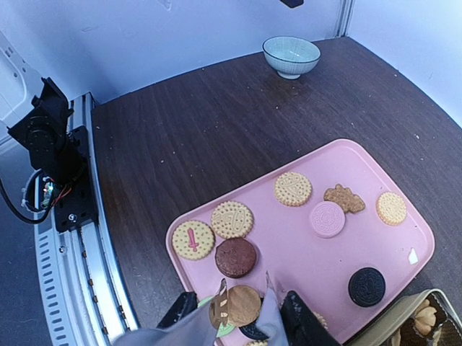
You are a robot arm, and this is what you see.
Prompt: Which direction, left or right, in the image should the edge-on pink cookie at 328,215 be carried to place it onto the brown cookie at 234,255? Format: JSON
Response: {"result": "left"}

Prompt: If someone who confuses left with right were asked to point at the object on the right here, which would they point at, the brown cookie at 234,255 or the edge-on pink cookie at 328,215? Format: JSON
Response: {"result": "the brown cookie"}

Prompt: To push the pink tray at 307,263 off the farther of the photo's left and right edges, which side of it do I poke, right or left? Format: JSON
Response: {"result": "right"}

